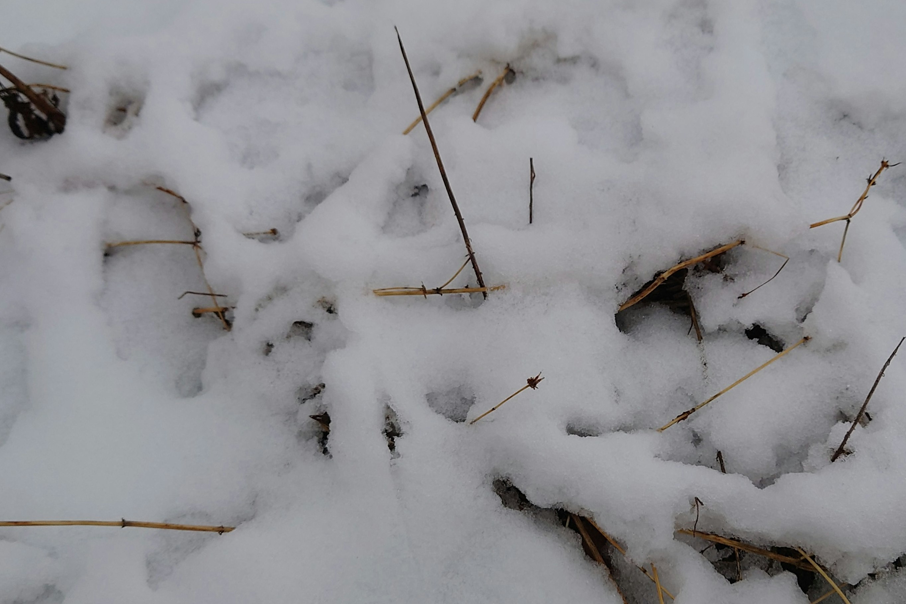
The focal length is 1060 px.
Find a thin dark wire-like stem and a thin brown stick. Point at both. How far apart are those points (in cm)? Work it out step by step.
Thin dark wire-like stem: pixel (443, 174), depth: about 68.0 cm
Thin brown stick: pixel (13, 523), depth: about 71.9 cm
Difference across the image: about 37.6 cm
Depth difference = 71.9 - 68.0 = 3.9 cm
Total distance = sqrt(difference across the image^2 + depth difference^2) = sqrt(37.6^2 + 3.9^2) = 37.8 cm
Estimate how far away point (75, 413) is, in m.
0.76
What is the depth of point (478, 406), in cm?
72.4
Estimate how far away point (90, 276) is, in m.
0.81
